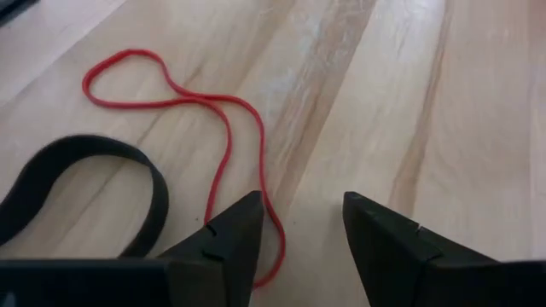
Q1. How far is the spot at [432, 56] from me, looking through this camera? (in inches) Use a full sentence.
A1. The camera is separated from the spot at [432, 56] by 6.2 in.

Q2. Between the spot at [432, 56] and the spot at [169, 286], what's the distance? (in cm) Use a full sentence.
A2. In the real scene, the spot at [432, 56] and the spot at [169, 286] are separated by 17.6 cm, point to point.

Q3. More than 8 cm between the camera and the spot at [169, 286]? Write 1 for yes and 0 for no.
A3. 0

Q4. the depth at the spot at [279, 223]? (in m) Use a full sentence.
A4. From the viewpoint of this photo, the spot at [279, 223] is 0.121 m away.

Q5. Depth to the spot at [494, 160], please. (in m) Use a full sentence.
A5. The camera is separated from the spot at [494, 160] by 0.134 m.

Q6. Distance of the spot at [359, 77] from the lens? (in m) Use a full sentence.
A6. The distance between the lens and the spot at [359, 77] is 0.150 m.

